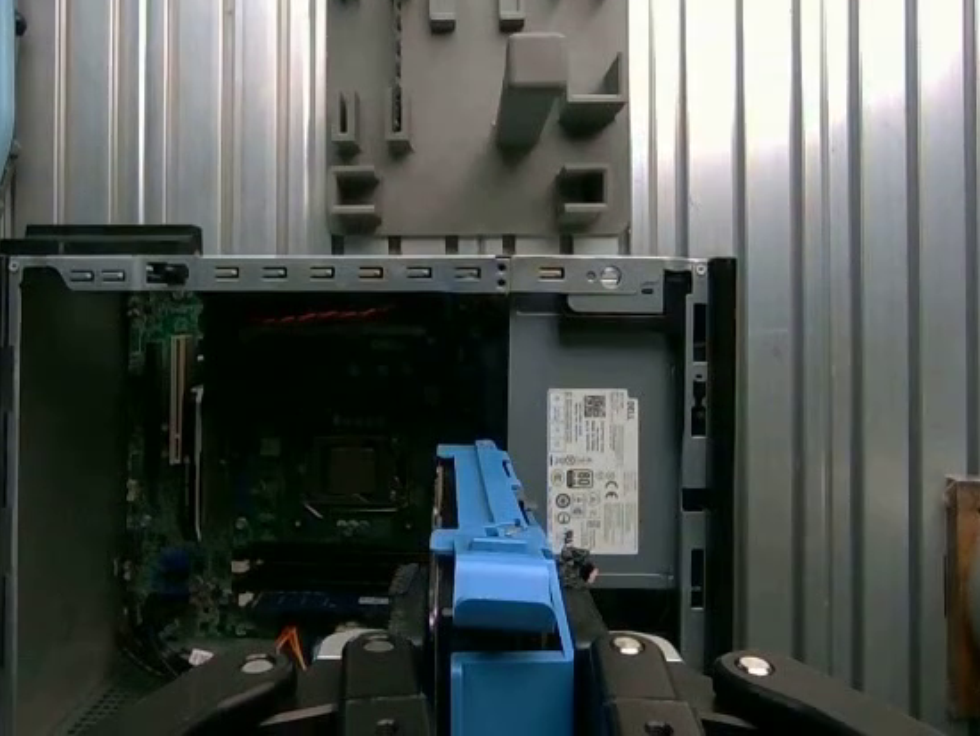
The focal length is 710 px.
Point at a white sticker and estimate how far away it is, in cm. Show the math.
Position in the image: (594, 423)
Opposite edges: (592, 389), (592, 551)
Span in the image = 551 - 389 = 162 px
Physical span ≈ 7.6 cm
Distance = focal length · physical span / span in the image = 710 · 7.6 / 162 = 33.3 cm
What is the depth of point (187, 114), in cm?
49.4
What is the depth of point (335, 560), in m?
0.469
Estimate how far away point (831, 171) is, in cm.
47.8
